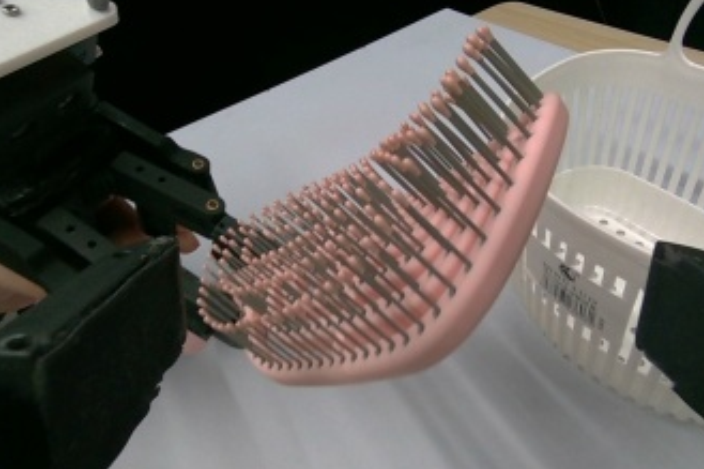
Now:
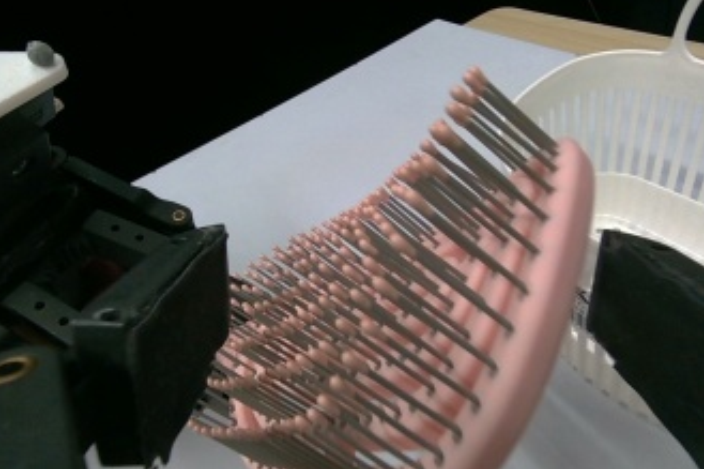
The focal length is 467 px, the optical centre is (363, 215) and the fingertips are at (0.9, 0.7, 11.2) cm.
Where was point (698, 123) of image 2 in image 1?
[687, 124]
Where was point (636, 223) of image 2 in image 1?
[623, 216]
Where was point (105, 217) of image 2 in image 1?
[131, 158]
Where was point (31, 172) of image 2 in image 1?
[73, 107]
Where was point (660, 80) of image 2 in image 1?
[655, 81]
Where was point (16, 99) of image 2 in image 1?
[73, 36]
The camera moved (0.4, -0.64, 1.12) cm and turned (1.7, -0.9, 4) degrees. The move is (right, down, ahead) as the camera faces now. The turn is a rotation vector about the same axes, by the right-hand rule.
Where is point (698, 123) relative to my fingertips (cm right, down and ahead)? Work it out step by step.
Same point in image 1: (687, 124)
Lens distortion: small
Corrected for the turn = (687, 124) rotated by (-1.7, 0.9, -4) degrees = (689, 115)
Disparity in x = 689 - 698 = -9 px, too small to triangulate
Depth by eye ≈ 20.7 cm
Right of the camera ≈ 15.1 cm
Down from the camera ≈ -4.2 cm
Offset = (right, down, depth) - fingertips = (15.1, -4.2, 20.7) - (0.9, 0.7, 11.2) = (14.2, -4.9, 9.5) cm
Would the fingertips close on that exact spot? no
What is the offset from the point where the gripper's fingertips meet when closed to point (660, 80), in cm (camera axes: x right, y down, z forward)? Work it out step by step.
Same point in image 1: (655, 81)
Lens distortion: small
Corrected for the turn = (655, 81) rotated by (-1.7, 0.9, -4) degrees = (653, 74)
Disparity in x = 653 - 660 = -7 px, too small to triangulate
Depth by eye ≈ 21.0 cm
Right of the camera ≈ 13.5 cm
Down from the camera ≈ -6.2 cm
Offset = (right, down, depth) - fingertips = (13.5, -6.2, 21.0) - (0.9, 0.7, 11.2) = (12.6, -6.9, 9.8) cm
Would the fingertips close on that exact spot? no
